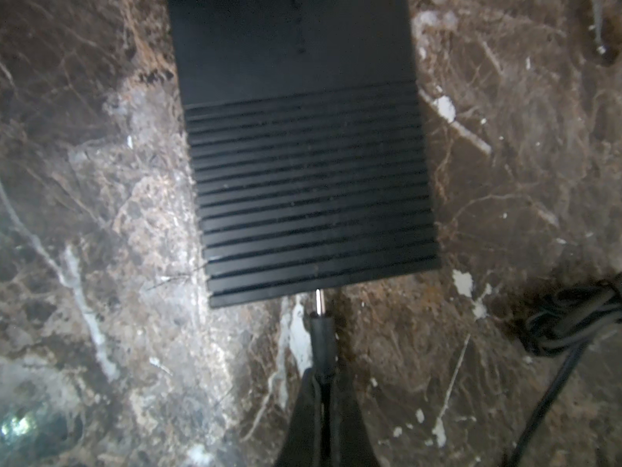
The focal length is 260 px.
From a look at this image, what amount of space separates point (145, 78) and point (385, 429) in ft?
0.50

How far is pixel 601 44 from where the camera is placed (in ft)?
0.32

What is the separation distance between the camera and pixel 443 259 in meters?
0.10

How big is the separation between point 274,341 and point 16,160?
10.8 centimetres

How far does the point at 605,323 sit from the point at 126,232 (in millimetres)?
178

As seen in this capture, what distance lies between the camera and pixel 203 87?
0.259ft

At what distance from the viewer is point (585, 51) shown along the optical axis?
0.322ft

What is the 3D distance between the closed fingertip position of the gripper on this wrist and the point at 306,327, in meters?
0.02

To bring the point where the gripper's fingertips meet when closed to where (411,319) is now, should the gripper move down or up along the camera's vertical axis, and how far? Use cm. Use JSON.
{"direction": "up", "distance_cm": 1.9}

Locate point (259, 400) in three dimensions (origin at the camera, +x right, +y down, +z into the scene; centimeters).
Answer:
(-1.9, 5.8, 10.0)

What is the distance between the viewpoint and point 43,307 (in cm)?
9.9

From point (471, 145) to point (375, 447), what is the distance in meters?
0.12

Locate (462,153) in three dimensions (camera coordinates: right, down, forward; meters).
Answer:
(0.059, -0.029, 0.099)

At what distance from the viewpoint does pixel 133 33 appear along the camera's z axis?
96 mm

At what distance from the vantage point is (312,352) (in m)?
0.09

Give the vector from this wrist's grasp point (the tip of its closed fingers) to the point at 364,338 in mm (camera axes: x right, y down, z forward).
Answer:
(16, -12, 5)

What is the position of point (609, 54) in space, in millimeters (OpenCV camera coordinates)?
(122, -68, 98)

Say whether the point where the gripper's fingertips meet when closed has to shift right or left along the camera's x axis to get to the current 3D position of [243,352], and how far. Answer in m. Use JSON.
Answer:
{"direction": "left", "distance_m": 0.030}

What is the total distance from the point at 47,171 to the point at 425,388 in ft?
0.52

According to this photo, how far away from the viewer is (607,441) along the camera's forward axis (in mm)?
103

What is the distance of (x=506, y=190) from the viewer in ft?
0.33

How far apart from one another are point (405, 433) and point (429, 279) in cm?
5.7
